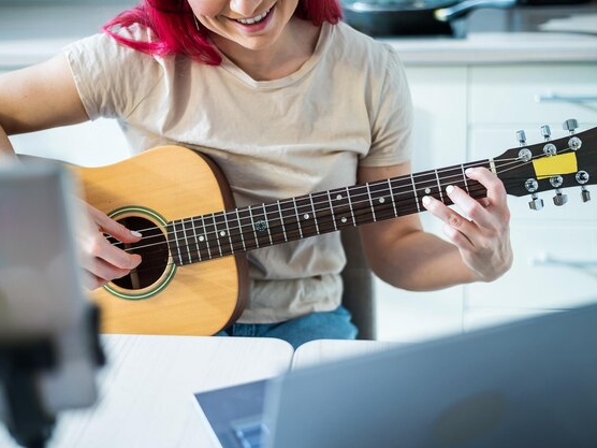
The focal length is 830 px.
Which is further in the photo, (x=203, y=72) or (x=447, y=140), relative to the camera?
(x=447, y=140)

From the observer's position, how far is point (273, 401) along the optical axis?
21.1 inches

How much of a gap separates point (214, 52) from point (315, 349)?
0.52 meters

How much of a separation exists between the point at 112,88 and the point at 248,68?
21cm

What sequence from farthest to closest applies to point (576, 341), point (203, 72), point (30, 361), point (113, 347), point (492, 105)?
1. point (492, 105)
2. point (203, 72)
3. point (113, 347)
4. point (576, 341)
5. point (30, 361)

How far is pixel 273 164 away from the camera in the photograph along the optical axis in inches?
50.5

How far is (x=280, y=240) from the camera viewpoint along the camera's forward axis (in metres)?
1.21

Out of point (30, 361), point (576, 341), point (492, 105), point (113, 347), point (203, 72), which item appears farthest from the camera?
point (492, 105)

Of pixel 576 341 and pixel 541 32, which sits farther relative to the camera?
pixel 541 32

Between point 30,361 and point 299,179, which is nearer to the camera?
point 30,361

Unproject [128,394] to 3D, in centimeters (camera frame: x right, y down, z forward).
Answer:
(-18, 18, 88)

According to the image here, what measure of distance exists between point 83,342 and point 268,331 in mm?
877

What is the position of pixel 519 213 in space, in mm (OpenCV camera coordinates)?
(491, -24, 1853)

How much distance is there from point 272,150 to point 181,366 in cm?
45

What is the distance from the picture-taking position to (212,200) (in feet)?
4.03

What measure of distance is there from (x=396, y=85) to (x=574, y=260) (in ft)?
2.69

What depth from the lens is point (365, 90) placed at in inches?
50.1

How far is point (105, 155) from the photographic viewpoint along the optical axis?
1.90 m

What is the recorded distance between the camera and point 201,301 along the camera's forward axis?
1210 mm

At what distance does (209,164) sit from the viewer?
1.24 meters

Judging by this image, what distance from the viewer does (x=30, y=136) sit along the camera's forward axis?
190cm

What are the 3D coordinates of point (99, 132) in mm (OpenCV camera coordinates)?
(-449, -206, 1874)

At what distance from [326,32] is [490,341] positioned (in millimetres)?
826
